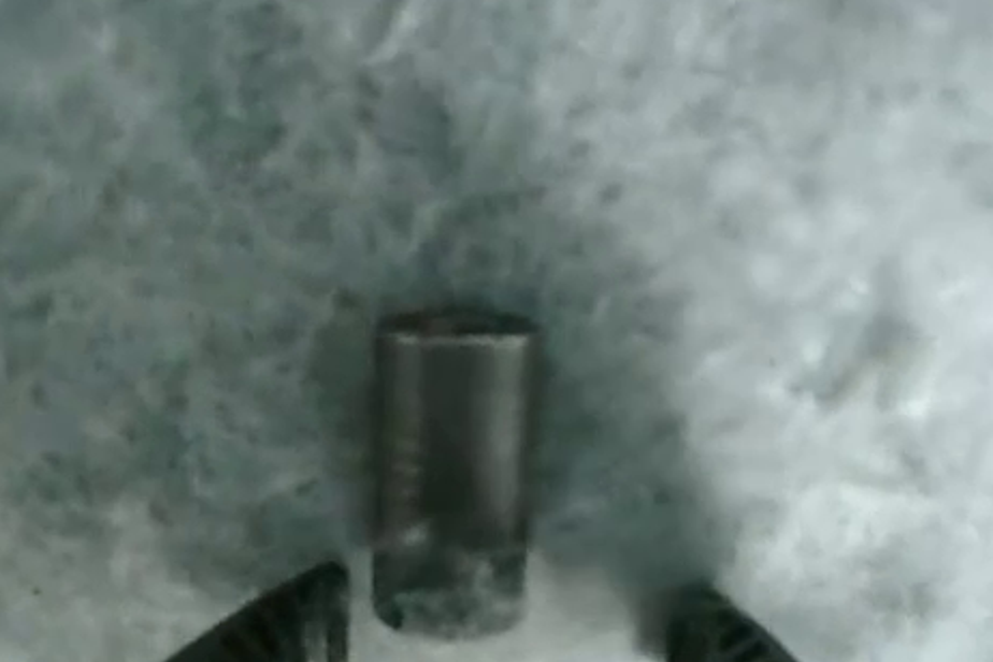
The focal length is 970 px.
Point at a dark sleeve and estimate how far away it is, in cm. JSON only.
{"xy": [452, 463], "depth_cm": 10.4}
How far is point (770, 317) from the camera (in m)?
0.109
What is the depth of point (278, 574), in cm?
12.1
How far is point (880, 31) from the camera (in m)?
0.101
